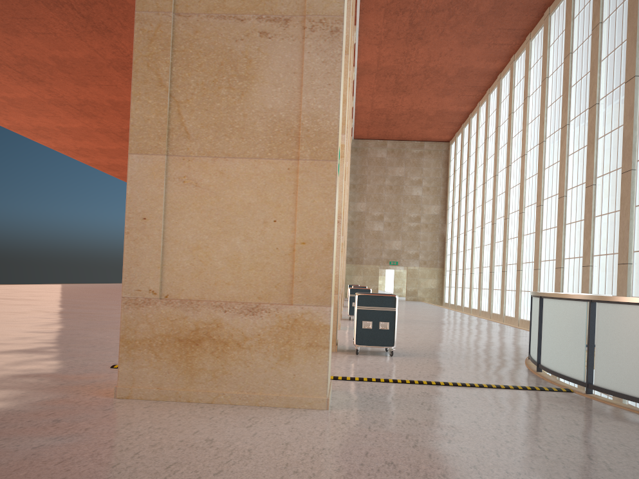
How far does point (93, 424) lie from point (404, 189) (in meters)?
57.3

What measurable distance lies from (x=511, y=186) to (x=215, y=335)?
33126 mm

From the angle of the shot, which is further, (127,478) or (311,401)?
(311,401)

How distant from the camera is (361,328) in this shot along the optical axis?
46.1 ft

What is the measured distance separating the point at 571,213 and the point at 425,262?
1359 inches

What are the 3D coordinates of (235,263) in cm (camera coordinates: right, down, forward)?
(-120, 35, 814)

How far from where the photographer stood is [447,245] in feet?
199

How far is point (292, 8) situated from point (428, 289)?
5497 cm

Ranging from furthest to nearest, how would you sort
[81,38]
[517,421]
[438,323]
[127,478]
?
[81,38] > [438,323] > [517,421] > [127,478]

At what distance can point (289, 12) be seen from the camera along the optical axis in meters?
8.37

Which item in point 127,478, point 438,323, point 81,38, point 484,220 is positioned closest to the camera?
point 127,478

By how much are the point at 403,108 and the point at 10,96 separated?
35597 millimetres

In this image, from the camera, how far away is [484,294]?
43.3 m

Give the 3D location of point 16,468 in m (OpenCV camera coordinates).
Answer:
(-2.74, 2.07, 5.03)

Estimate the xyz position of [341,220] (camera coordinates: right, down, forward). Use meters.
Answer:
(0.56, -0.49, 14.71)

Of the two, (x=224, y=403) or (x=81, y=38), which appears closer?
(x=224, y=403)

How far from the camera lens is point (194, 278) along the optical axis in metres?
8.16

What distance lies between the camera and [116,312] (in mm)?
24780

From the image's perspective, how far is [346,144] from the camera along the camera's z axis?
21531 millimetres

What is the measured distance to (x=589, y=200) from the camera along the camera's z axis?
24963mm

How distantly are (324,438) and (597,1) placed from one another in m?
25.9

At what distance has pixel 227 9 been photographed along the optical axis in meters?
8.42

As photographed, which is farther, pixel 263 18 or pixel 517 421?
pixel 263 18
